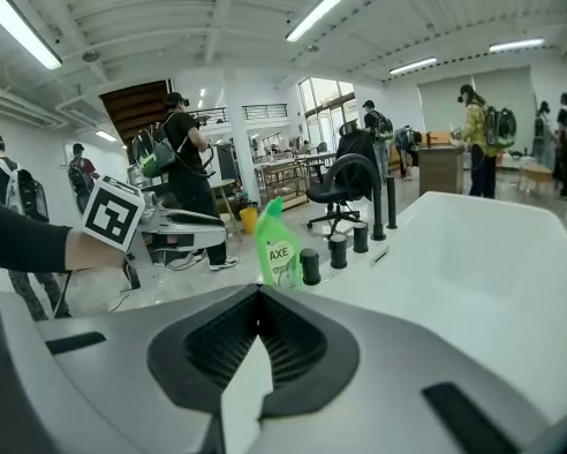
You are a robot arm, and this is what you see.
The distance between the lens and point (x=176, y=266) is 164 cm.
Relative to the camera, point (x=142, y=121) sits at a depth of 246 cm.
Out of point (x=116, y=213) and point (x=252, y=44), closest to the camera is point (x=116, y=213).
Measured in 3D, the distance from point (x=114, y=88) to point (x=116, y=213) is 354 cm.
